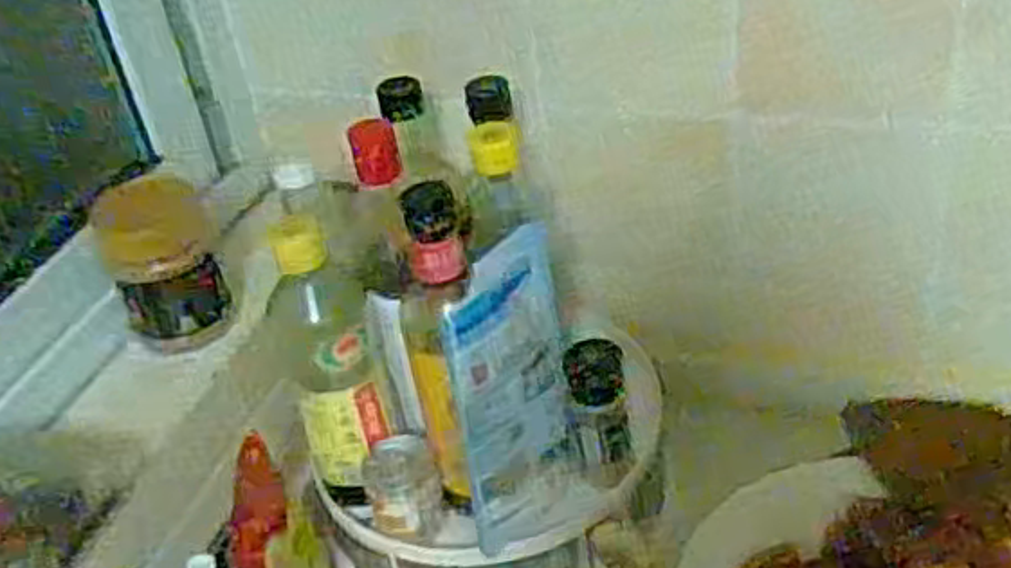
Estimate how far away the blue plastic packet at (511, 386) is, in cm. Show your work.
Edges: (494, 244), (536, 535)
True span ≈ 18.8 cm
Apparent span = √((536 − 494)² + (535 − 244)²) = 294 px
Focal length ≈ 1110 px
Distance from the camera = focal length × true span / apparent span = 1110 × 18.8 / 294 = 71.0 cm
